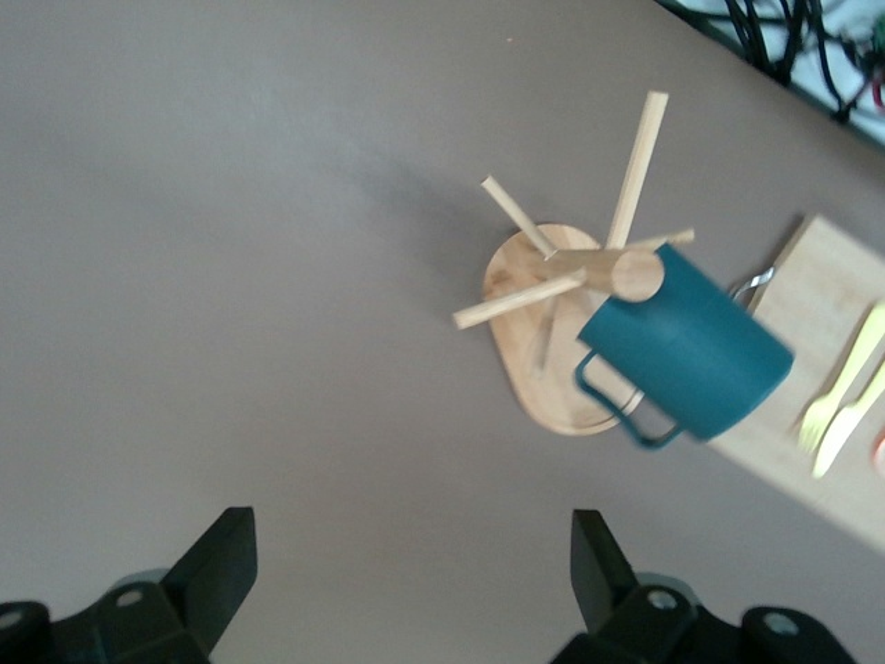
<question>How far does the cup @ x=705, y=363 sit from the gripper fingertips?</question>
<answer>0.202 metres</answer>
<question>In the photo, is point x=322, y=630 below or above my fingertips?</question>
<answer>below</answer>
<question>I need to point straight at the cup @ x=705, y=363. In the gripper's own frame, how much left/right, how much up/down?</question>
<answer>0.151 metres right, 0.037 metres up</answer>
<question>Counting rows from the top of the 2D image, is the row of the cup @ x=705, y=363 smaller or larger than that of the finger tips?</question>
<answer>smaller</answer>
